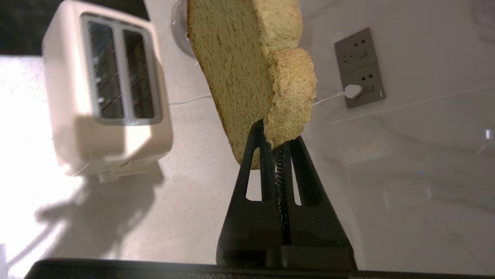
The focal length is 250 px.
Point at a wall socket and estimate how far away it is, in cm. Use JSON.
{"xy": [354, 47], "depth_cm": 58.6}
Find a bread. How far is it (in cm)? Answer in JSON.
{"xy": [244, 32], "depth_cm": 11.2}
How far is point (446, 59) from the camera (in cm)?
47.3
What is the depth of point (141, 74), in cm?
35.1
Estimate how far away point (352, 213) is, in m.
0.598
